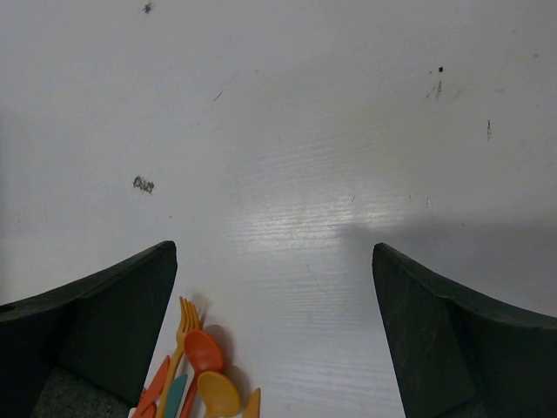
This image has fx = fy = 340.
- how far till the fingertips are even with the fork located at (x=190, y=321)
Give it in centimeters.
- 3.0 cm in the pointing direction.
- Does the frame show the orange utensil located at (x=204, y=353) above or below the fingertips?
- In the frame, the orange utensil located at (x=204, y=353) is below the fingertips.
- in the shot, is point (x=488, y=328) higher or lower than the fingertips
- Point (x=488, y=328) is lower in the shot.
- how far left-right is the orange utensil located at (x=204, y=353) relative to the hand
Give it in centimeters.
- I'd say 6.0 cm to the left.
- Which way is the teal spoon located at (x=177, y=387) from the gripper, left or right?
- Pretty sure it's left.
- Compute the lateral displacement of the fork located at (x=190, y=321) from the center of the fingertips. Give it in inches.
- It's 3.0 in to the left.
